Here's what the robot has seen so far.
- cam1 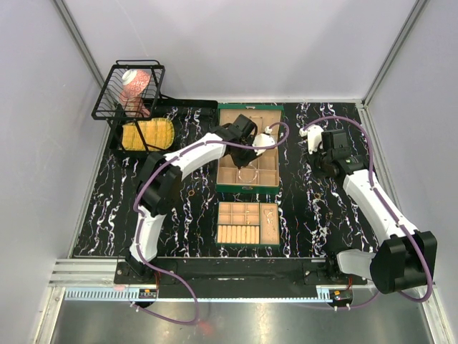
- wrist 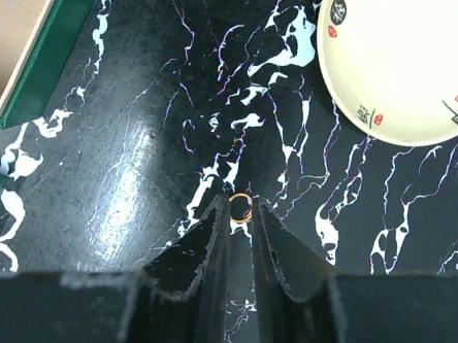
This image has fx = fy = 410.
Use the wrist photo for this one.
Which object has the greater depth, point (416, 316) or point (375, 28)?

Point (375, 28)

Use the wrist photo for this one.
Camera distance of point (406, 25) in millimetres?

275 mm

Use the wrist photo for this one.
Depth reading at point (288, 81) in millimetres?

276 mm

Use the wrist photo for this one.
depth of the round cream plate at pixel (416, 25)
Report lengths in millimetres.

276 mm

